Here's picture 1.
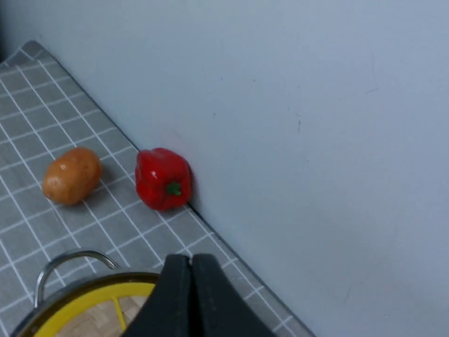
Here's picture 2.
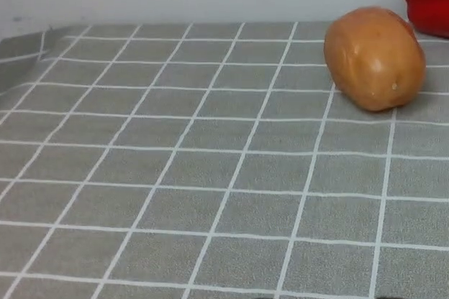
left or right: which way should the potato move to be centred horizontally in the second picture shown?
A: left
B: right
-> A
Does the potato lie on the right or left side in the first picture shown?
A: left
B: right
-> A
